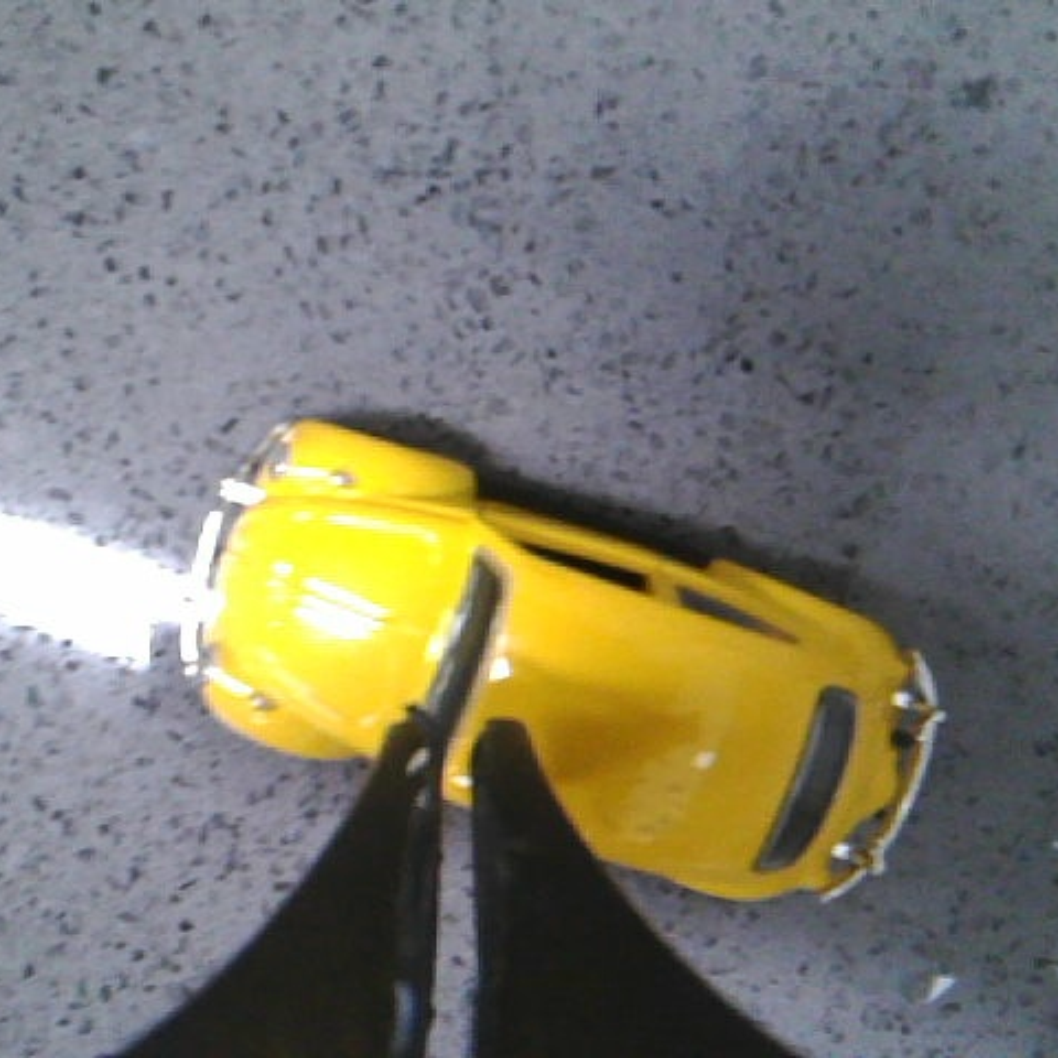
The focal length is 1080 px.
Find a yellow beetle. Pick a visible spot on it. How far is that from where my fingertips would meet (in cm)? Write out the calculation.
Where the fingertips would meet: at (457, 799), depth: about 11.7 cm
Yellow beetle: at (735, 728), depth: about 13.7 cm
Ahead = object depth - fingertip depth = 13.7 - 11.7 = 2.0 cm
Right of the fingertips: about 3.5 cm
Down from the fingertips: about -0.4 cm
Distance = sqrt(ahead^2 + right^2 + down^2) = sqrt(2.0^2 + 3.5^2 + (-0.4)^2) = 4.1 cm
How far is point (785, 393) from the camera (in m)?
0.172
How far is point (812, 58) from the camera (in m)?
0.170
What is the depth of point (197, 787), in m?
0.175
